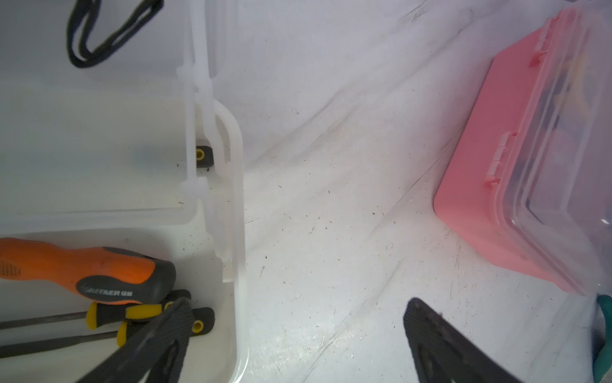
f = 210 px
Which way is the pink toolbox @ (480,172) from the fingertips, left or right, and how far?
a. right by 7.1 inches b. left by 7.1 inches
a.
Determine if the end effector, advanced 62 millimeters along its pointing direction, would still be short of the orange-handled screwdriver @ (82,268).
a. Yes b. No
b.
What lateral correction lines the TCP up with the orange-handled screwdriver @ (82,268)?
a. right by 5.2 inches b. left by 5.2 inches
b.
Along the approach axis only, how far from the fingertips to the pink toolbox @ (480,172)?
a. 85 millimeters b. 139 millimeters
b.
